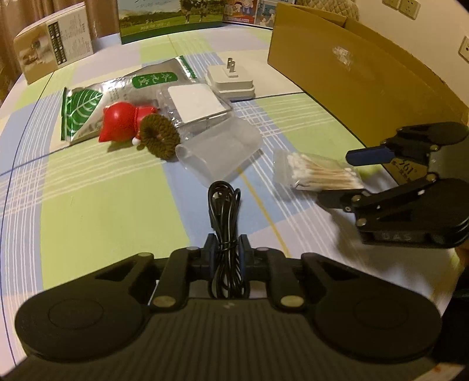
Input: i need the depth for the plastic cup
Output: 0.199 m
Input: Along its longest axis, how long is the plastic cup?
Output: 0.082 m
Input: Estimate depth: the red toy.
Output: 0.202 m
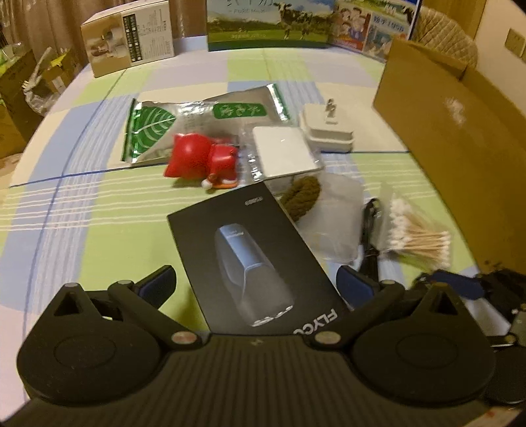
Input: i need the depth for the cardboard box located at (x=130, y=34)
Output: 0.332 m
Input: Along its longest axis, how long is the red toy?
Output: 0.061 m
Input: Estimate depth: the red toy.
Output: 0.216 m
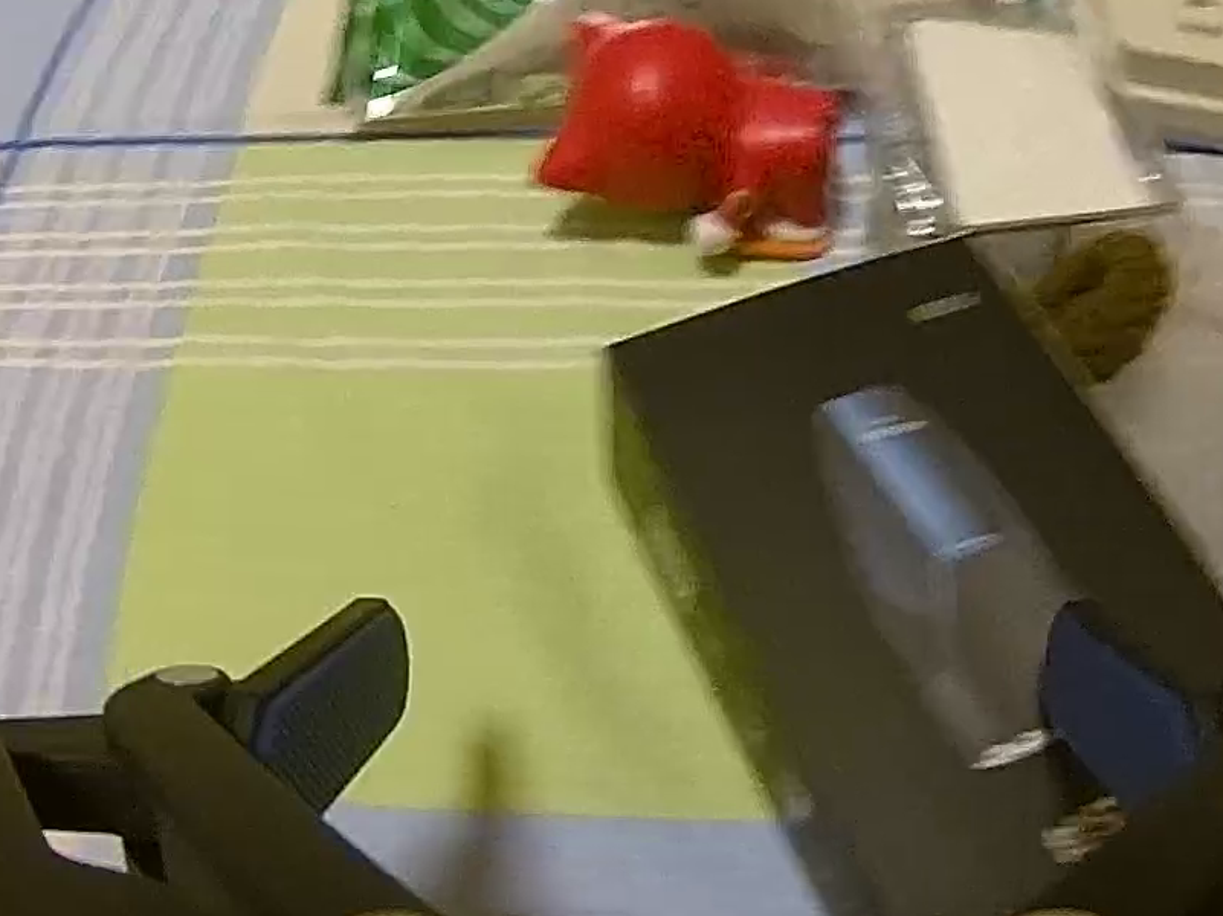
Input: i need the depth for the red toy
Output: 0.252 m
